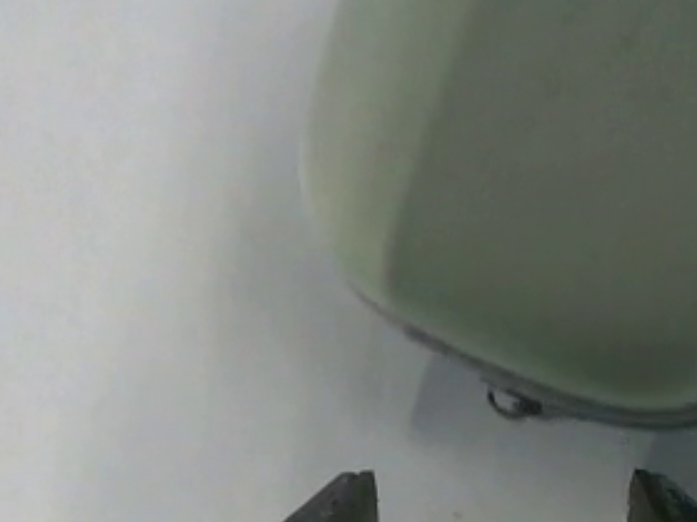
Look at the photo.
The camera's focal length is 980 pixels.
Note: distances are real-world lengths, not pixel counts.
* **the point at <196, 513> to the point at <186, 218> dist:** 5 centimetres.
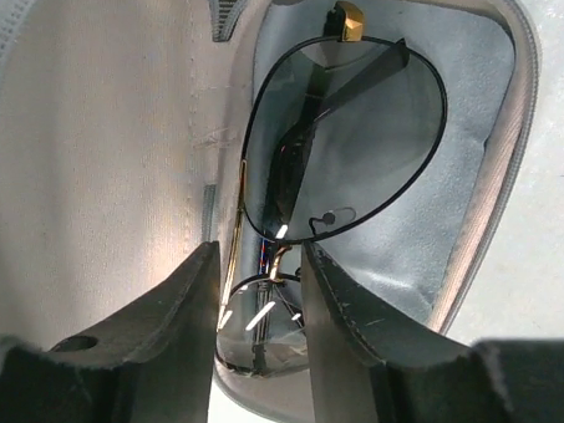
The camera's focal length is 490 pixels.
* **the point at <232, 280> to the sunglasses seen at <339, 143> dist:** 7 centimetres.
